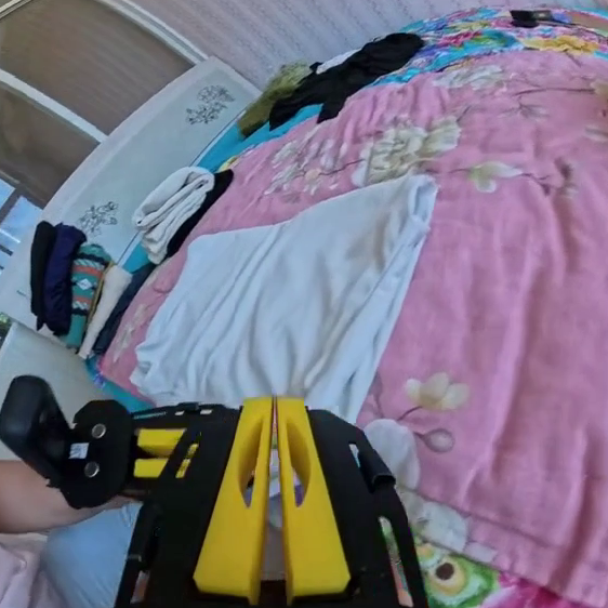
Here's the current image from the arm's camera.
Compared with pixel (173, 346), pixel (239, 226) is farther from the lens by 6.2 in.
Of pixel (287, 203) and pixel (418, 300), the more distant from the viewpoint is pixel (287, 203).
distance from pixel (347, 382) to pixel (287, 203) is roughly 15.8 in
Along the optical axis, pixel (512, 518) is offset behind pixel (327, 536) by 2.5 in.
